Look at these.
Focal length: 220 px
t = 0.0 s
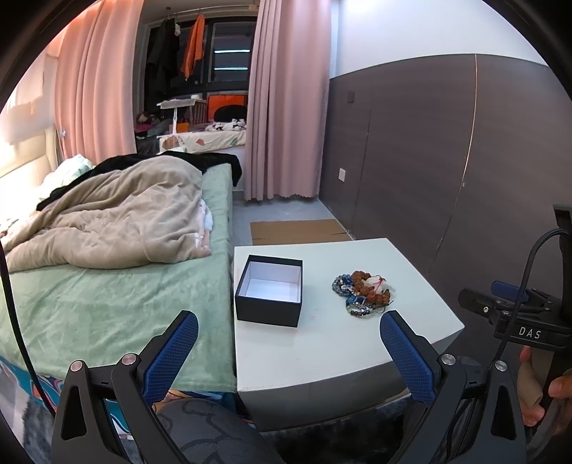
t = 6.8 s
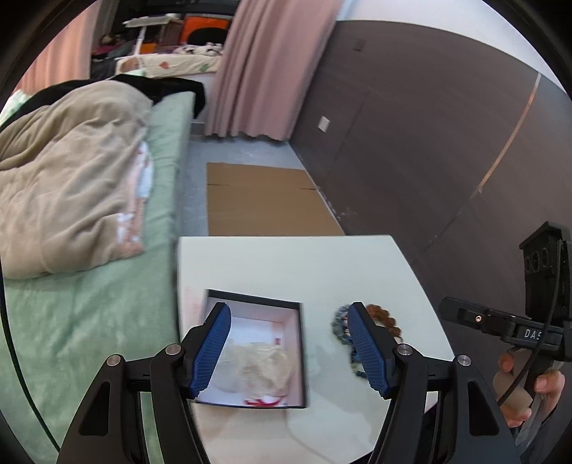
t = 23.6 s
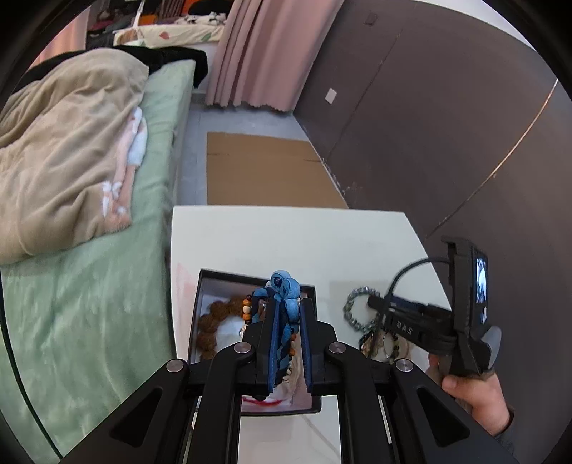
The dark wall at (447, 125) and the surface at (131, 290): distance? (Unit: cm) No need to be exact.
95
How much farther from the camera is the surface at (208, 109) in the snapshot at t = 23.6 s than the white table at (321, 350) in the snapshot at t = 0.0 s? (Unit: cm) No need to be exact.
96
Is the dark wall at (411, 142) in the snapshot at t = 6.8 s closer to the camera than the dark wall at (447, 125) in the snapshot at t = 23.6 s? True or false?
false
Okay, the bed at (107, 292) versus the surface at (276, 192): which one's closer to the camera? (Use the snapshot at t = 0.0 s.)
bed at (107, 292)
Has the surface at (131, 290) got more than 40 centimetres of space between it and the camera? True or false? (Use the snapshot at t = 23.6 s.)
false
